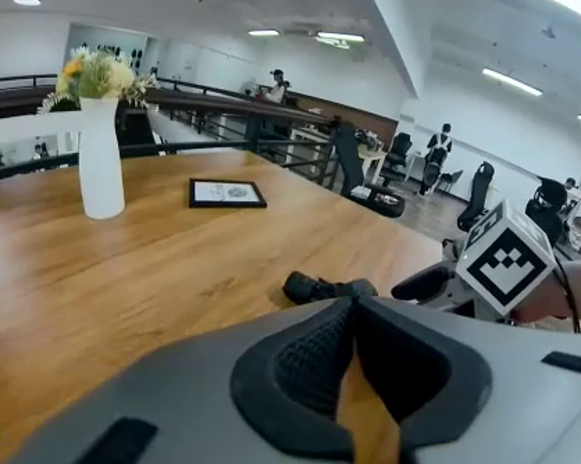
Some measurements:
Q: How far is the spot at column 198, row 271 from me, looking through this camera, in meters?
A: approximately 0.375 meters
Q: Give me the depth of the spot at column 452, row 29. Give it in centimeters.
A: approximately 211.7 centimeters
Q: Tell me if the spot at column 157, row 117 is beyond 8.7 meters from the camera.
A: nope
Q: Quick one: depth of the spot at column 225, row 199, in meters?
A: approximately 0.579 meters
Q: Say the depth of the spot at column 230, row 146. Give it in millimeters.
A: approximately 1169 millimeters
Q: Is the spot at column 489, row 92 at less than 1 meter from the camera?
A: nope
